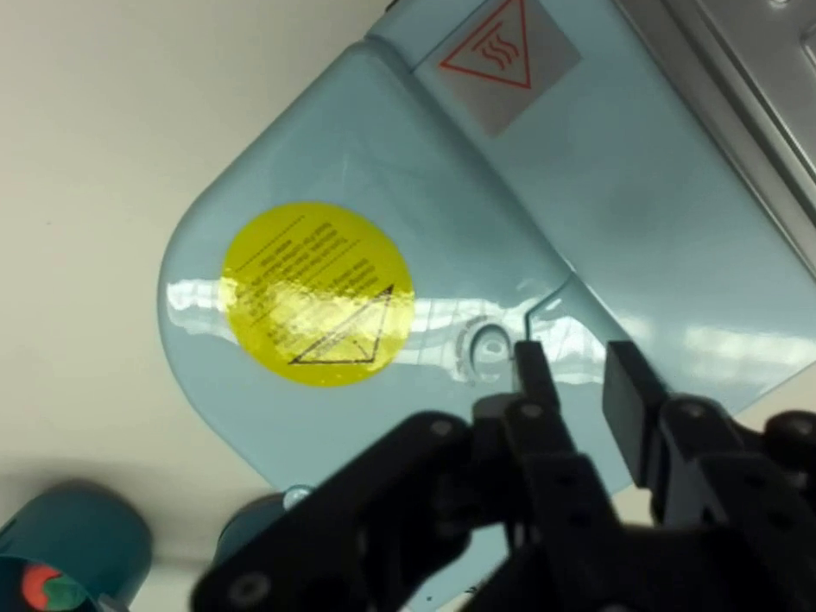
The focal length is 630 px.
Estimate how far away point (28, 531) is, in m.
0.457
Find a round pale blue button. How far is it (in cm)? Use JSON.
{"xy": [490, 351], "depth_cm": 21.4}
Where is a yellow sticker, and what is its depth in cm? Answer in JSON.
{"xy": [318, 294], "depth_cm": 21.0}
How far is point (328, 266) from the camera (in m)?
0.206
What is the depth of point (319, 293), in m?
0.209
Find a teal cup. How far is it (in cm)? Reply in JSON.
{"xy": [65, 525], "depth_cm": 46.7}
